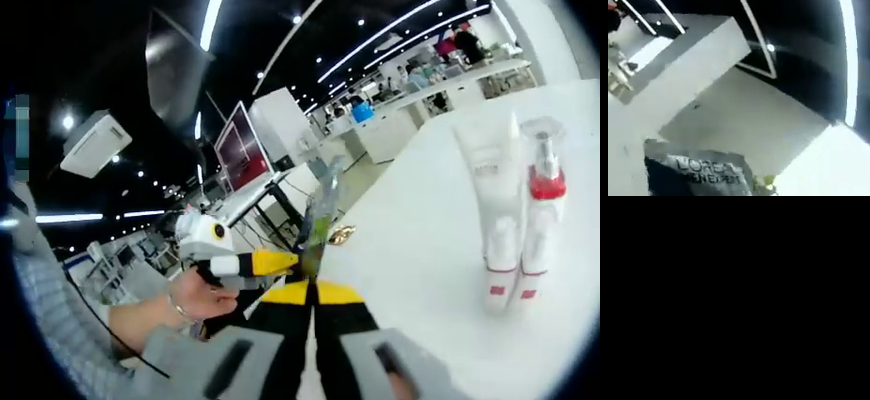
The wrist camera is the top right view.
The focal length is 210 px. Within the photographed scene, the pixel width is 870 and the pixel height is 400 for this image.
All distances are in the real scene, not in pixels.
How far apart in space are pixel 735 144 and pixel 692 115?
3.381 feet

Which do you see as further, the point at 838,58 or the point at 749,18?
the point at 749,18

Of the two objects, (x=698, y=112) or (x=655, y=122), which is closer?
(x=655, y=122)

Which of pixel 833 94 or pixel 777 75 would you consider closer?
pixel 833 94

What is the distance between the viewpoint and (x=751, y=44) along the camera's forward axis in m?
3.53

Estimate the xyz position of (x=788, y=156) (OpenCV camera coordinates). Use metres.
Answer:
(0.657, 0.698, 2.590)

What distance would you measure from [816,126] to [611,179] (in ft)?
9.03

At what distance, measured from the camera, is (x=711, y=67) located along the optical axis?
120.48 inches

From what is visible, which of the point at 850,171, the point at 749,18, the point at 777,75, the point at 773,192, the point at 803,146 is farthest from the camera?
the point at 777,75

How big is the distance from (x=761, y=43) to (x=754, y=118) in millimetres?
1115

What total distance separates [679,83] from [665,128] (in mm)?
1113

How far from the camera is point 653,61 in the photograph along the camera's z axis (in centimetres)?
297.3

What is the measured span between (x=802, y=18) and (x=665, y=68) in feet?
6.10

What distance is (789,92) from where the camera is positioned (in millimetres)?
3233

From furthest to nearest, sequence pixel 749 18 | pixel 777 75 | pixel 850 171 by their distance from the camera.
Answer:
pixel 777 75
pixel 749 18
pixel 850 171

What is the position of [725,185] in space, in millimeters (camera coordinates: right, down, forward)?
(-10, 71, 163)

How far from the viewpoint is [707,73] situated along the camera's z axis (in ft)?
10.04

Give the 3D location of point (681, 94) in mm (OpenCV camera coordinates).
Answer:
(-808, -52, 2935)

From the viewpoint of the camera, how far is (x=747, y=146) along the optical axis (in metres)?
2.84

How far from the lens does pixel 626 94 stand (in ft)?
8.67

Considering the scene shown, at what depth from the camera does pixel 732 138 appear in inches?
117.49

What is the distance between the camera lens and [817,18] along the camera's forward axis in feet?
7.06

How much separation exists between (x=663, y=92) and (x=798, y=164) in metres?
2.00
